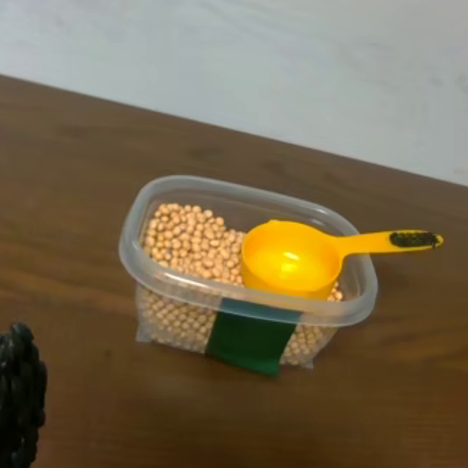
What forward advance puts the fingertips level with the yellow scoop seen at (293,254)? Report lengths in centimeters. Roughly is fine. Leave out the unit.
19
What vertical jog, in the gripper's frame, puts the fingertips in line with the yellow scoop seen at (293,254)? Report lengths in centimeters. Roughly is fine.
down 8
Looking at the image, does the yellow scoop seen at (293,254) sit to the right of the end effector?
Yep
